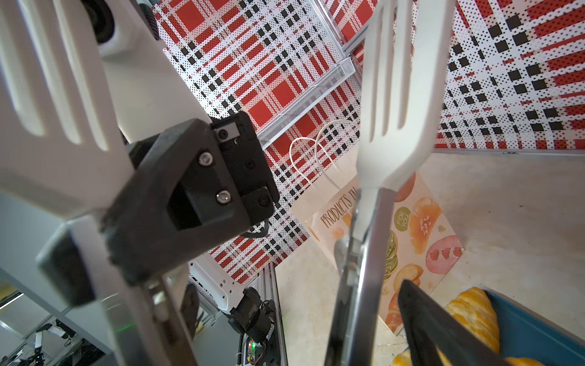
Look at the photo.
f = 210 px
axial distance tip to the big yellow bread at pixel (470, 309) (centimeters): 11.8
the big yellow bread at pixel (470, 309) sideways correction (centimeters): right: 25.0
Own-frame vertical TCP shift toward the big yellow bread at pixel (470, 309): down
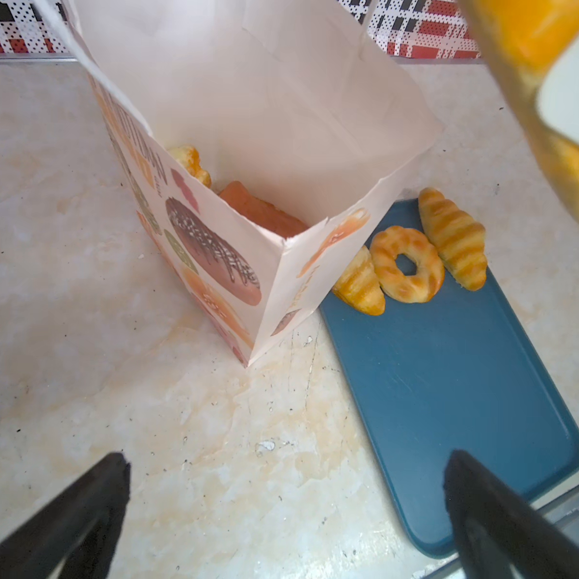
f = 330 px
axial distance tip to the striped croissant at pixel (455, 232) (centimeters): 36.0
the doughnut at pixel (416, 288) sideways correction (centimeters): right: 16.8
Own-frame vertical TCP shift toward the white paper bag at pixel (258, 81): up
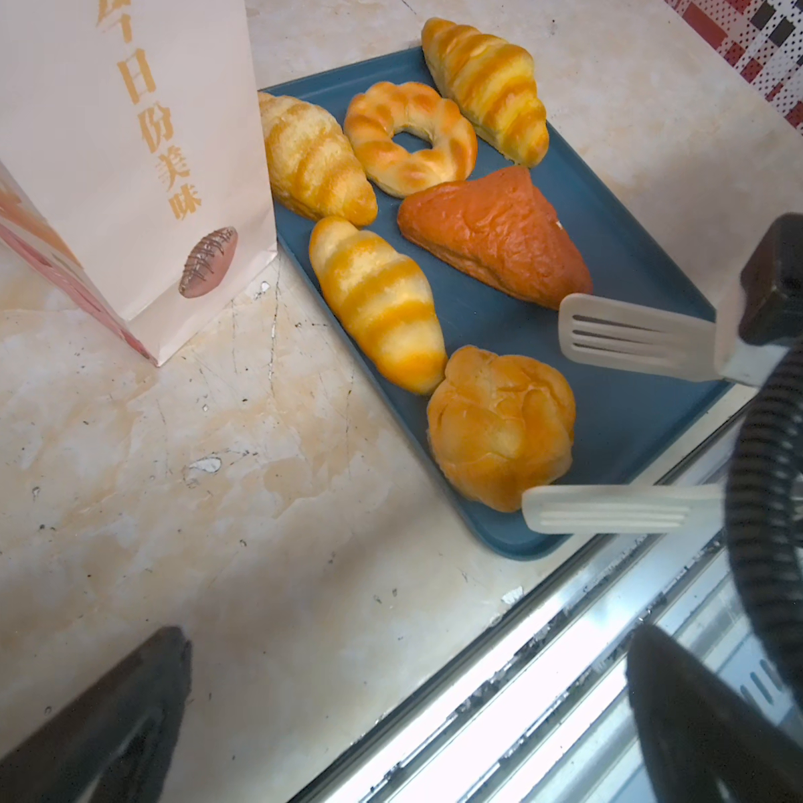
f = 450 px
axial distance tip to the smaller croissant at pixel (484, 71) (centimeters): 36.9
the round bun at pixel (502, 408) sideways correction (centimeters): right: 5.5
Own-frame vertical TCP shift toward the bag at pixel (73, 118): up
